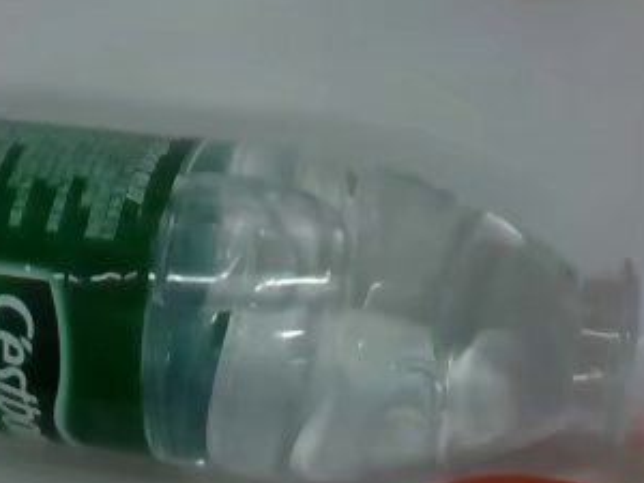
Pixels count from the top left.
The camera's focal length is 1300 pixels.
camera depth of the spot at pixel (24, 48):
0.309 m
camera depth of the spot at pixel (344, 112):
0.293 m
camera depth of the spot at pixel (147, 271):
0.217 m
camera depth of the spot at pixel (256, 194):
0.224 m
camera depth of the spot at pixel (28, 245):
0.218 m
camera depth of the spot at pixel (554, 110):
0.288 m
